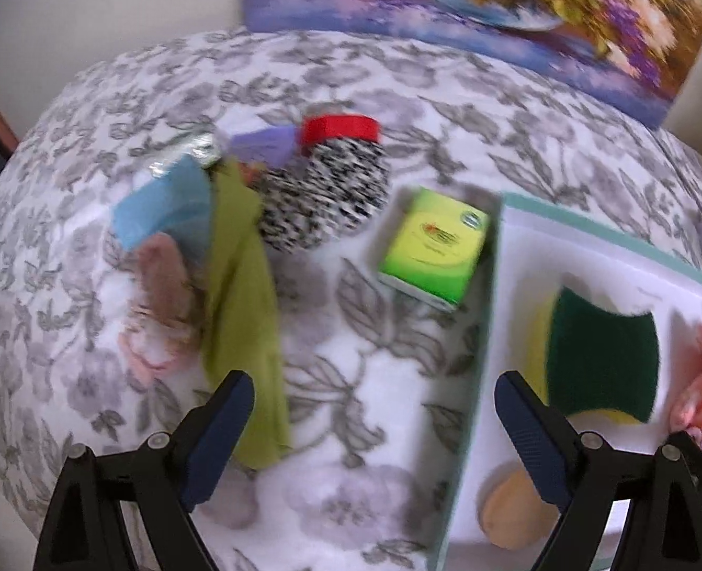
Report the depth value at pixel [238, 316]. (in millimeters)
~156 mm.

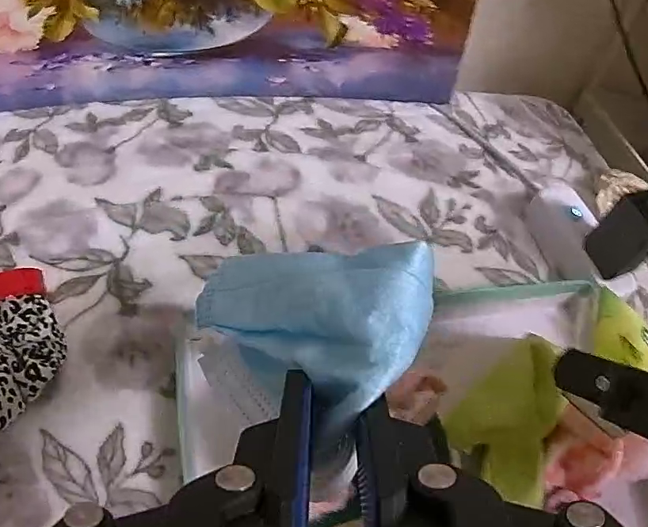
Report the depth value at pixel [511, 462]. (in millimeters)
~233 mm.

